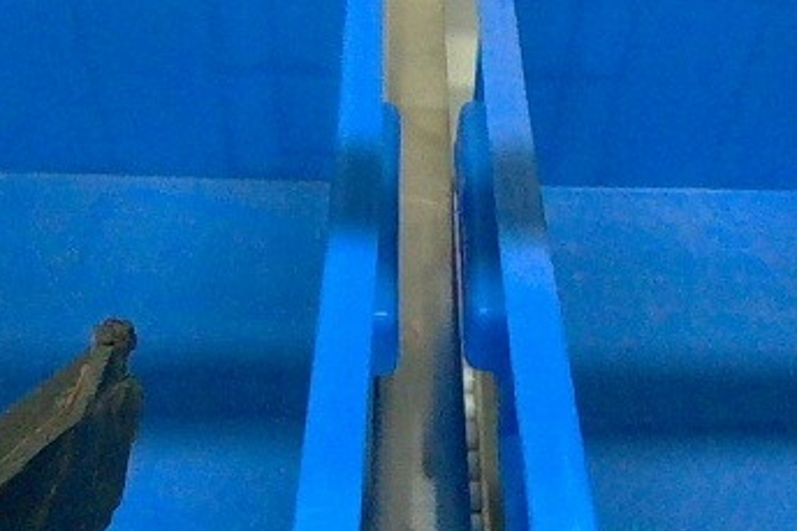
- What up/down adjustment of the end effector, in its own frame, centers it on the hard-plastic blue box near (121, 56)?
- Move the gripper 4.3 inches down.
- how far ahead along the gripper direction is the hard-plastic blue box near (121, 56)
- 13.3 inches along the approach axis.
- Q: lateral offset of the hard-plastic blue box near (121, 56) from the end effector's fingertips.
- It's 6.5 inches left.
